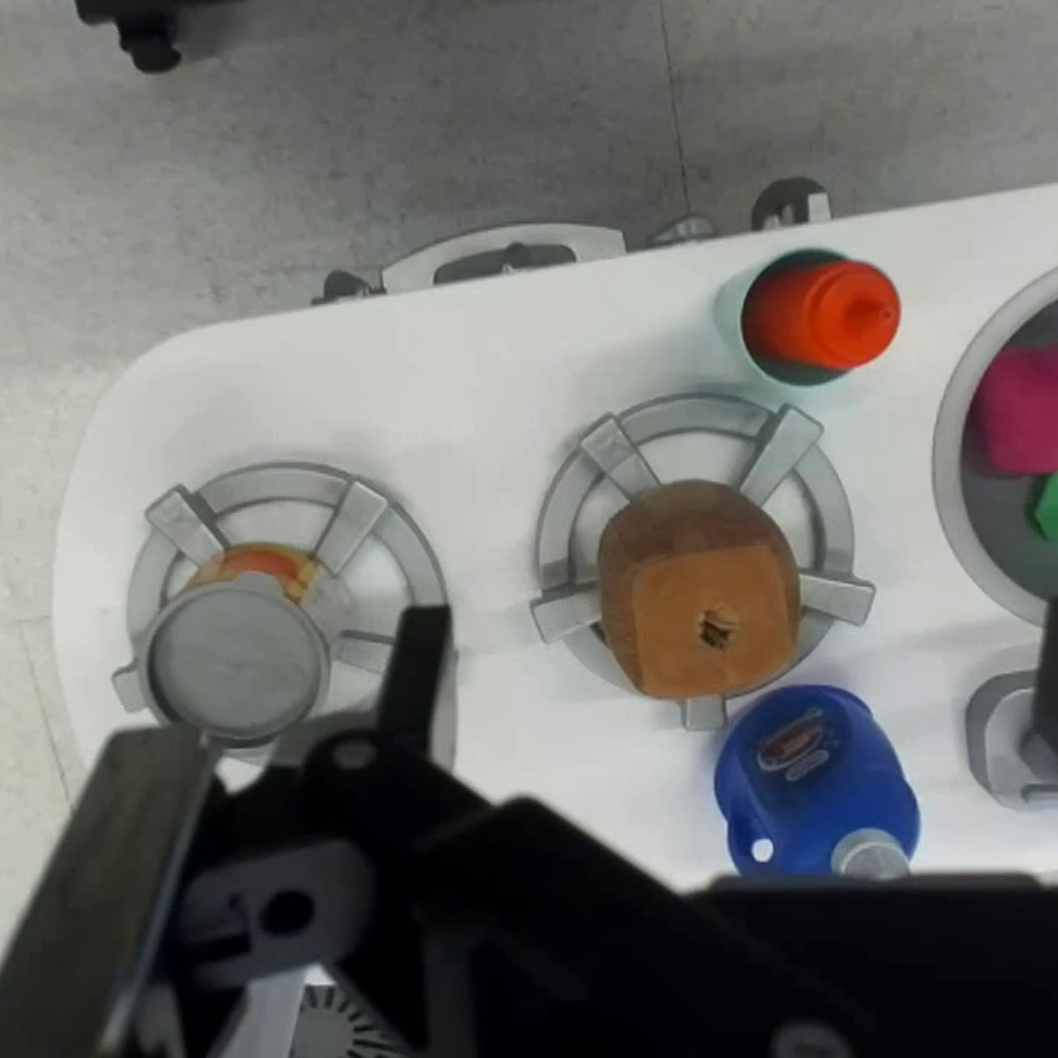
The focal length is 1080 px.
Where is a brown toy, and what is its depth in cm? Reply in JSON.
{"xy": [688, 582], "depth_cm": 39.0}
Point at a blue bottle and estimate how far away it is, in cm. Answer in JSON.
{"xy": [816, 781], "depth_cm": 39.9}
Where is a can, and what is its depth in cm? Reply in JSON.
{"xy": [235, 664], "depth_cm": 38.1}
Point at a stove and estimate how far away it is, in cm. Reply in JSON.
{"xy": [443, 398], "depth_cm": 44.5}
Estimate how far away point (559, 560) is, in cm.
45.7
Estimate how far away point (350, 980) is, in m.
0.113
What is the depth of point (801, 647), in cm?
46.2
